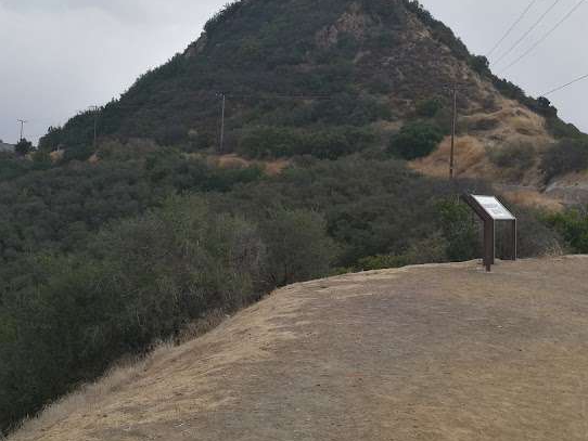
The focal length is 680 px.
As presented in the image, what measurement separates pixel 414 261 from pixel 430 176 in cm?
1938

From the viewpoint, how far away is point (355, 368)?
7204 millimetres

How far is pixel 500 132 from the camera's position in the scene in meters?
52.5

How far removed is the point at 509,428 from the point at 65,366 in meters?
10.6

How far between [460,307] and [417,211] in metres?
15.7

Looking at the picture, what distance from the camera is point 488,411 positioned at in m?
5.94

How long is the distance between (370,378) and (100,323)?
8.39 m

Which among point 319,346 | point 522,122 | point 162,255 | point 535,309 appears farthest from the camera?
point 522,122

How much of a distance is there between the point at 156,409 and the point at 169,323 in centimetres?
690

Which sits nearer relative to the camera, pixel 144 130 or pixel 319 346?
pixel 319 346

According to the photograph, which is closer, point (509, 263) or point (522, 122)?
point (509, 263)

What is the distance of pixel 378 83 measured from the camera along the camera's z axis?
66.8 metres

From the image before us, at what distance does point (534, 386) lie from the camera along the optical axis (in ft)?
21.8

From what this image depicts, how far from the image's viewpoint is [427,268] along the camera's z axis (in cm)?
1471

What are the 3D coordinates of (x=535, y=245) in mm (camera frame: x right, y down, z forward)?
(6451, 647, 18496)

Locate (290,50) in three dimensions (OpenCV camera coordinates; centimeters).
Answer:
(-46, -1960, 7743)

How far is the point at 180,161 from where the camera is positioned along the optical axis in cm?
4539

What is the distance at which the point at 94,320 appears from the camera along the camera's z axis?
14.1m

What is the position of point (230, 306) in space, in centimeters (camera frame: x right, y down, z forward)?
(-132, 176, 1422)

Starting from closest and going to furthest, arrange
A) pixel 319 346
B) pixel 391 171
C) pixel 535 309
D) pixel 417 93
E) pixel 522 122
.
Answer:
pixel 319 346
pixel 535 309
pixel 391 171
pixel 522 122
pixel 417 93

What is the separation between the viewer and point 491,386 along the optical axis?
261 inches

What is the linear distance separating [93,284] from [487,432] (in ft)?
33.8

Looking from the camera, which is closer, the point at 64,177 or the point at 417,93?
the point at 64,177
